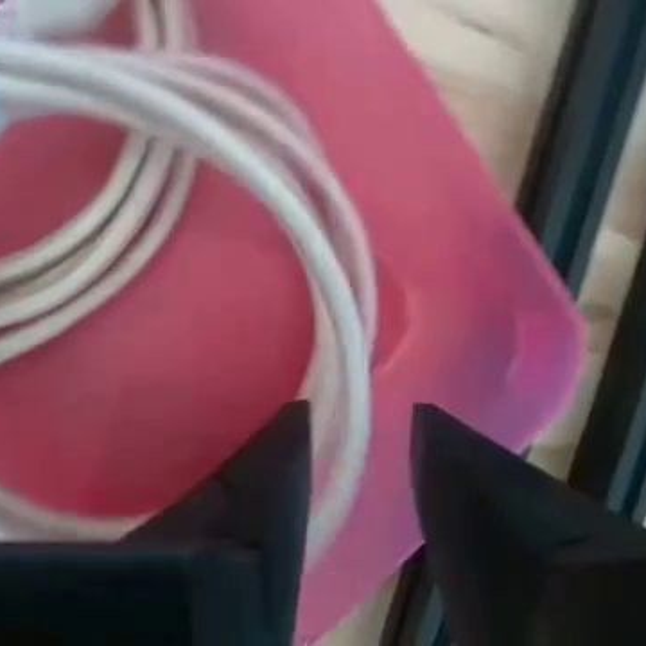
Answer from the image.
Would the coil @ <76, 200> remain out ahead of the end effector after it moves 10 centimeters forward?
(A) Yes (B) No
(B)
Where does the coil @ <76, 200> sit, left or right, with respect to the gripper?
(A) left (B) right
(A)
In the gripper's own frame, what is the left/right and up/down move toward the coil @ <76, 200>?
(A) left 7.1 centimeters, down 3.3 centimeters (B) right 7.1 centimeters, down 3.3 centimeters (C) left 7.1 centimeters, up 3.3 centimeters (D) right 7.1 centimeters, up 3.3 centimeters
(C)
